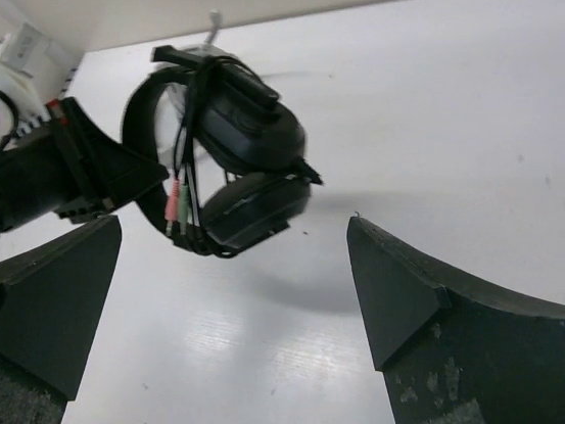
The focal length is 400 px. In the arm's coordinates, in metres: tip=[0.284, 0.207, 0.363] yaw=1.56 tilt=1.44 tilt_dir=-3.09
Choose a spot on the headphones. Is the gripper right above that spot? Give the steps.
Headphones: at (234, 114)
Spot straight below the gripper: (370, 355)
Error right in the picture ≈ -0.032 m
Error up in the picture ≈ 0.118 m
Picture right, in the arm's axes = (cos(yaw), sin(yaw)) = (cos(1.56), sin(1.56)) = (0.011, 1.000)
Picture up, in the arm's axes = (-sin(yaw), cos(yaw)) = (-1.000, 0.011)
Move = error right × picture right + error up × picture up = -0.032 × (0.011, 1.000) + 0.118 × (-1.000, 0.011) = (-0.118, -0.031) m
New position = tip + move = (0.284, 0.207) + (-0.118, -0.031) = (0.166, 0.176) m
Distance to move = √((-0.118)² + (-0.031)²) = 0.122 m
Lined up (within 0.02 m)? 0.122 ≥ 0.02, so no
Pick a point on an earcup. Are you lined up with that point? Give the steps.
Earcup: at (260, 203)
Spot straight below the gripper: (370, 355)
Error right in the picture ≈ -0.026 m
Error up in the picture ≈ 0.063 m
Picture right, in the arm's axes = (cos(yaw), sin(yaw)) = (cos(1.56), sin(1.56)) = (0.011, 1.000)
Picture up, in the arm's axes = (-sin(yaw), cos(yaw)) = (-1.000, 0.011)
Move = error right × picture right + error up × picture up = -0.026 × (0.011, 1.000) + 0.063 × (-1.000, 0.011) = (-0.063, -0.025) m
New position = tip + move = (0.284, 0.207) + (-0.063, -0.025) = (0.221, 0.182) m
Distance to move = √((-0.063)² + (-0.025)²) = 0.068 m
Lined up (within 0.02 m)? 0.068 ≥ 0.02, so no
